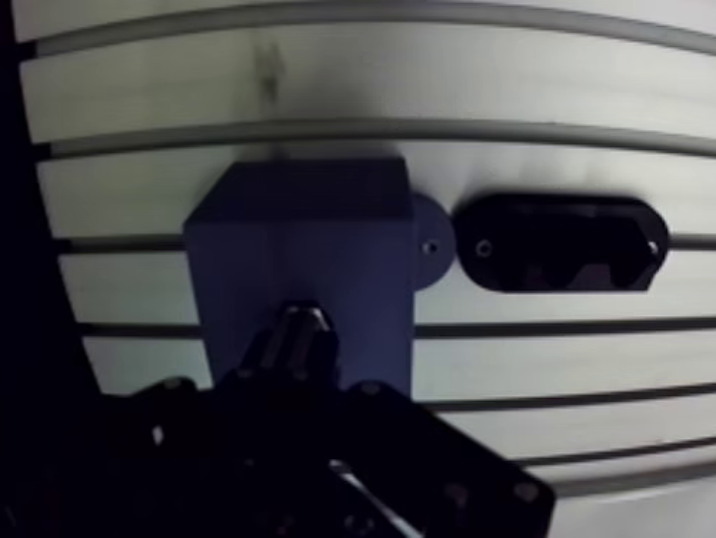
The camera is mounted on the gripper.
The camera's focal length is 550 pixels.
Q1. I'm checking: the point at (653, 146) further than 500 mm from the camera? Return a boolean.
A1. False

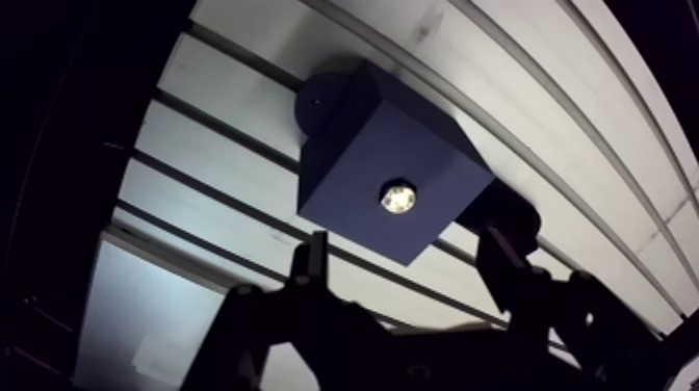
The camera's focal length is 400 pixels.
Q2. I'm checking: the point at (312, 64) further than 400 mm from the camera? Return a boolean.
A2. False

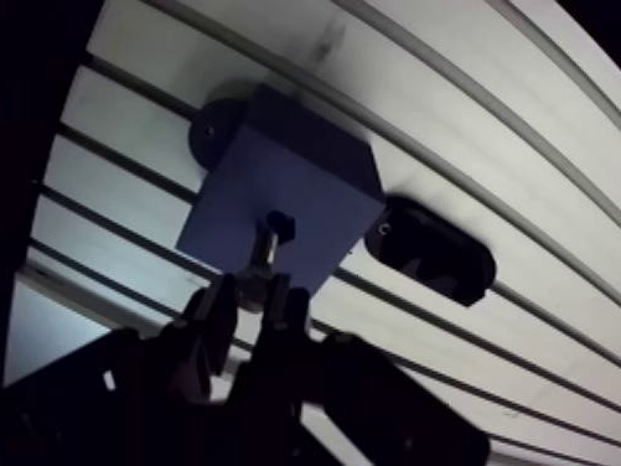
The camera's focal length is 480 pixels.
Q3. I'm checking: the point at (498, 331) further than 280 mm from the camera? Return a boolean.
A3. True

